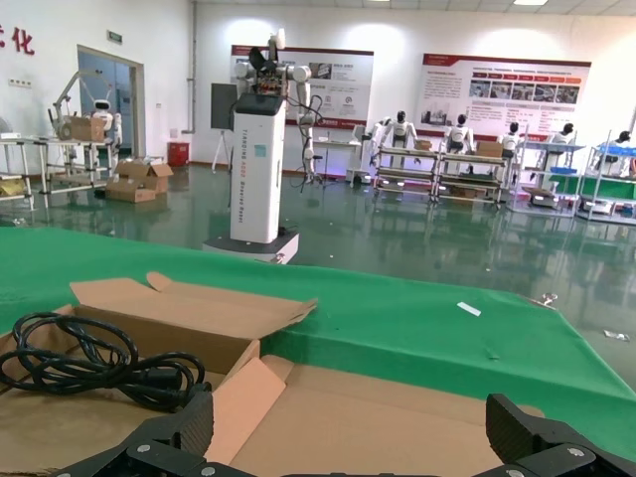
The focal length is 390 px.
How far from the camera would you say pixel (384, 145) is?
Around 19.9 feet
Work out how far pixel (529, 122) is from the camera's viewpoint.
Around 19.6 feet
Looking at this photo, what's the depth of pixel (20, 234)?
Around 2.9 feet
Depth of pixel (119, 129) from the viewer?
Around 17.3 feet
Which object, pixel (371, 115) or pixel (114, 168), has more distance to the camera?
Pixel (371, 115)
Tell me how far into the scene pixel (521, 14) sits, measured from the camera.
Around 18.7 feet
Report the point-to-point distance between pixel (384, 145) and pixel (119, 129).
Around 12.5 feet
